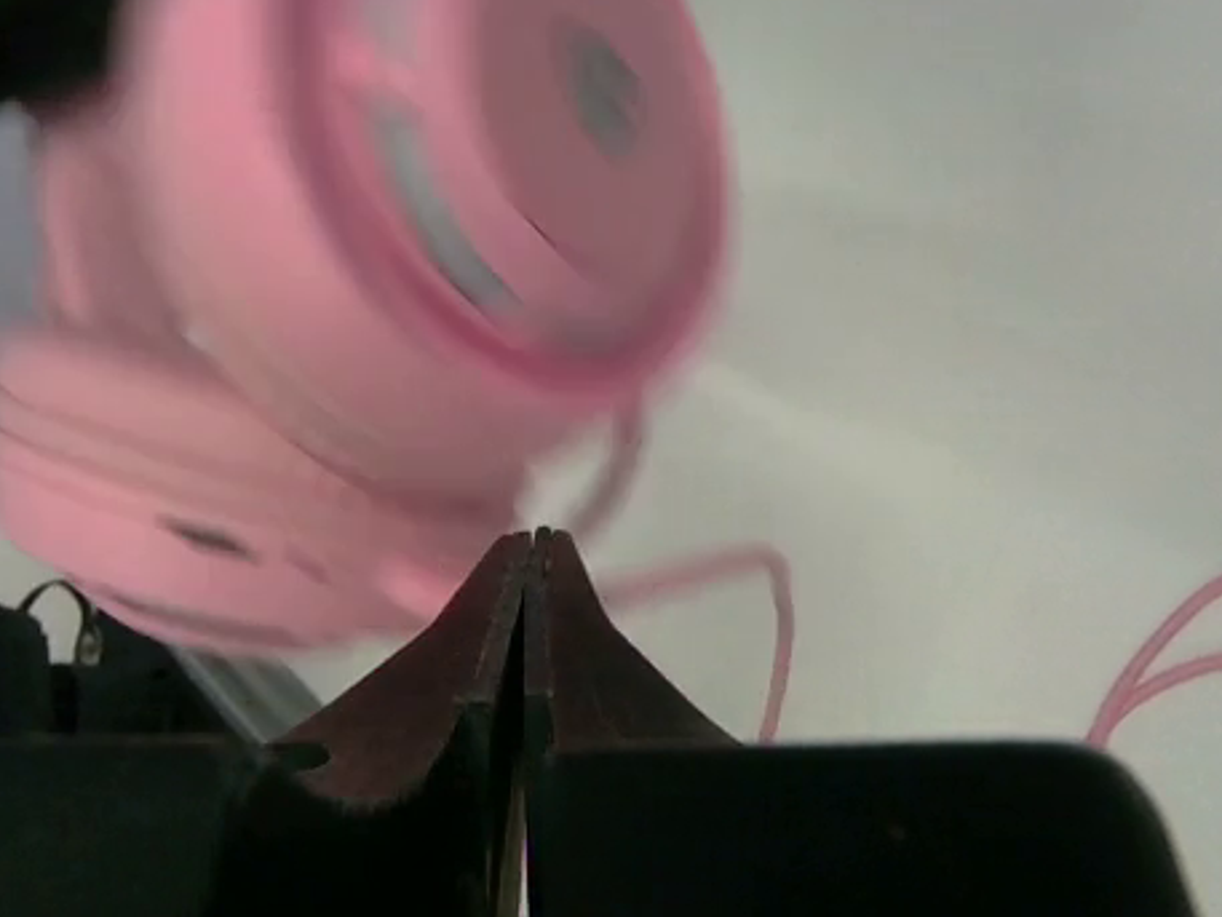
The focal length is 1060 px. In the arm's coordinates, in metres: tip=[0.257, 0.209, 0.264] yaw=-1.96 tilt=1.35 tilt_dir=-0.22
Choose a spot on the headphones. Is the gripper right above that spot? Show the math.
Headphones: pixel (386, 196)
Going straight down, the gripper lands at: (1023, 728)
Error right in the picture ≈ -0.001 m
Error up in the picture ≈ 0.044 m
Picture right, in the arm's axes = (cos(yaw), sin(yaw)) = (cos(-1.96), sin(-1.96)) = (-0.379, -0.925)
Picture up, in the arm's axes = (-sin(yaw), cos(yaw)) = (0.925, -0.379)
Move = error right · picture right + error up · picture up = -0.001 · (-0.379, -0.925) + 0.044 · (0.925, -0.379) = (0.041, -0.016) m
New position = tip + move = (0.257, 0.209) + (0.041, -0.016) = (0.298, 0.193) m
Length of the move = √(0.041² + (-0.016)²) = 0.044 m
Lined up (within 0.02 m)? 0.044 ≥ 0.02, so no
